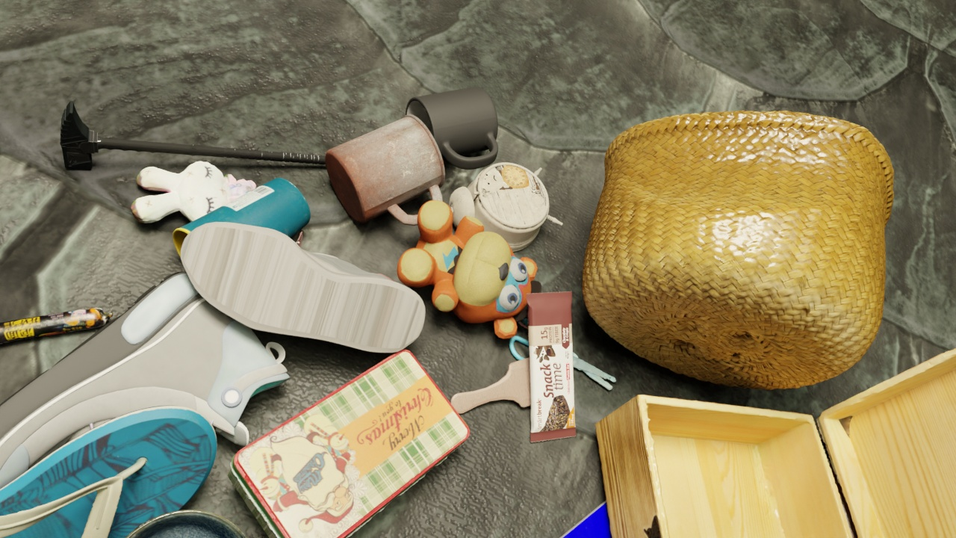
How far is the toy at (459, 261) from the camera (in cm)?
74.4
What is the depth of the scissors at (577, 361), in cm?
77.5
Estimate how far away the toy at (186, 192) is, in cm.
71.7
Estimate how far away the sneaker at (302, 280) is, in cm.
67.1
